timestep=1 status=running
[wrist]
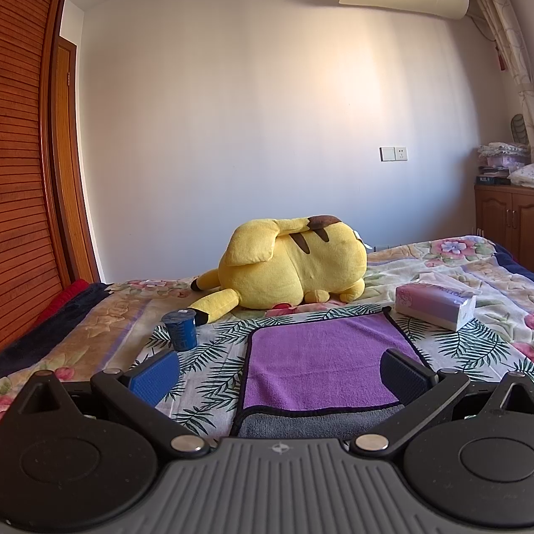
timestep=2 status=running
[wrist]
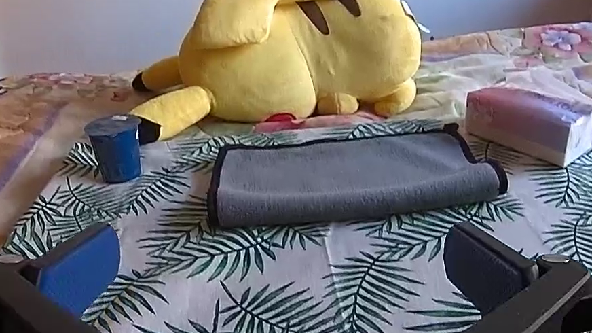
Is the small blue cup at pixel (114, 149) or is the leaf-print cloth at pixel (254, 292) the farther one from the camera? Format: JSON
{"answer": "small blue cup"}
